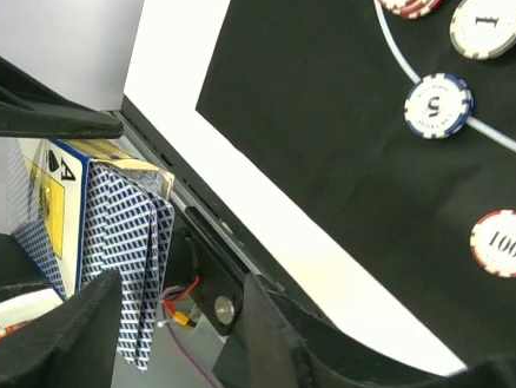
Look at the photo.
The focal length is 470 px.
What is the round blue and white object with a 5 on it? A poker chip
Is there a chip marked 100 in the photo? Yes, at the right edge.
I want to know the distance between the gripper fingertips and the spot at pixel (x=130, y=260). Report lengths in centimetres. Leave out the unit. 1.9
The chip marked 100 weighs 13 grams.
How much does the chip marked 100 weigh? The chip marked 100 weighs 13 grams.
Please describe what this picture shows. A robot gripper is near some blue-backed playing cards and their box beside a black surface with a white border, where several poker chips lie.
